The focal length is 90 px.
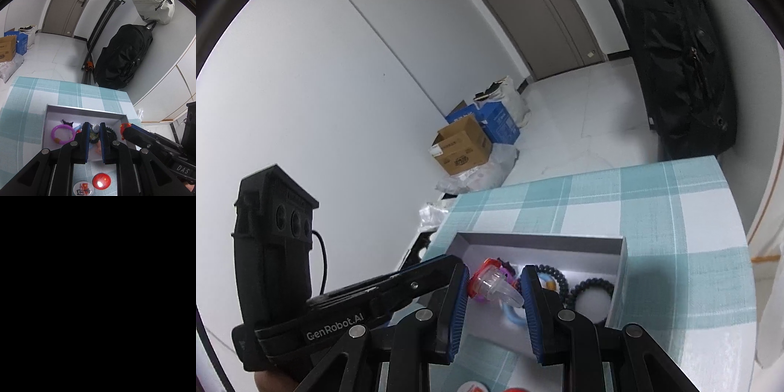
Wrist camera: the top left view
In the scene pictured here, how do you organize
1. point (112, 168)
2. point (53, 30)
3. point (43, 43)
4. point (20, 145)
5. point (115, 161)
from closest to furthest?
point (115, 161)
point (20, 145)
point (112, 168)
point (43, 43)
point (53, 30)

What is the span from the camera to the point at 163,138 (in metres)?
0.12

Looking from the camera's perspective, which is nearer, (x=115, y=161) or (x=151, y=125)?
(x=115, y=161)

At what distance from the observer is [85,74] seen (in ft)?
3.46

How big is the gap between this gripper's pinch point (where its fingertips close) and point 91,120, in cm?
8.6

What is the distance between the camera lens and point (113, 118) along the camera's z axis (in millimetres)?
223

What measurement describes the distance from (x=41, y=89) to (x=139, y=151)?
0.872 feet

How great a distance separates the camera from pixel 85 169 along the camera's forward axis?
15.0 centimetres

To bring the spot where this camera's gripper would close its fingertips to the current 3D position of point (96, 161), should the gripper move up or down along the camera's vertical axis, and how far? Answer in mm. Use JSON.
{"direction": "down", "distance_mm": 98}

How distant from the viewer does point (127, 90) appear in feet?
1.86

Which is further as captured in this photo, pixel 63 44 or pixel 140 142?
pixel 63 44

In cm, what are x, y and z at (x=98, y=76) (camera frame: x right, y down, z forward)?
(0.1, -13.5, 57.3)

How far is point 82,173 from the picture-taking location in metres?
0.14

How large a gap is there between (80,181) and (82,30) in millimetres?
2514

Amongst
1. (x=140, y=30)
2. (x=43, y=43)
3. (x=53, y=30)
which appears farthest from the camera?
(x=53, y=30)

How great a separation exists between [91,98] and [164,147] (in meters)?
0.25

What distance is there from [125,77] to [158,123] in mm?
1028

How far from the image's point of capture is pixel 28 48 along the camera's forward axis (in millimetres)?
929

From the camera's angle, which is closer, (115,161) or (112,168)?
(115,161)

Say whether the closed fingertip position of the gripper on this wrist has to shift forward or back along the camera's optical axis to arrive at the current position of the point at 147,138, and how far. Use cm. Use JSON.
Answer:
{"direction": "back", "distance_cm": 3.4}

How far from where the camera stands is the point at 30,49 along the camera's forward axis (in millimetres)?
971

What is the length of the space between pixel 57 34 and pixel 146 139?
2.54 meters

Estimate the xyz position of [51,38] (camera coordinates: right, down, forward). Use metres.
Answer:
(-0.951, -1.259, 1.462)

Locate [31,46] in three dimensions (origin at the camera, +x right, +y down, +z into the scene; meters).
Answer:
(-1.016, -0.827, 0.989)

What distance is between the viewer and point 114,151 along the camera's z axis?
0.07 m

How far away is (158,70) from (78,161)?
0.47 metres

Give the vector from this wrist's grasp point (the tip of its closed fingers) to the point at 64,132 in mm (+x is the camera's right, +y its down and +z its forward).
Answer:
(-69, 35, 57)
